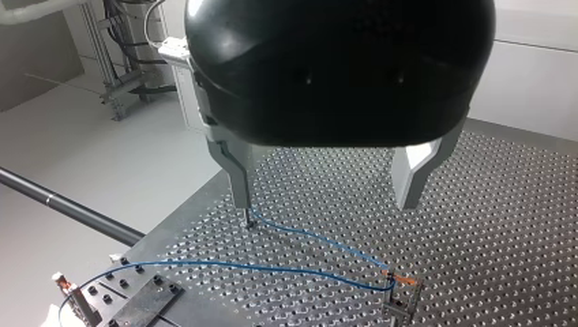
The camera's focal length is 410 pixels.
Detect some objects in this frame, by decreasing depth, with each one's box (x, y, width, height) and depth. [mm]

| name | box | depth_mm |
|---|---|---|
| black metal bar | [0, 168, 144, 79] | 735 |
| dark metal plate | [127, 132, 451, 195] | 657 |

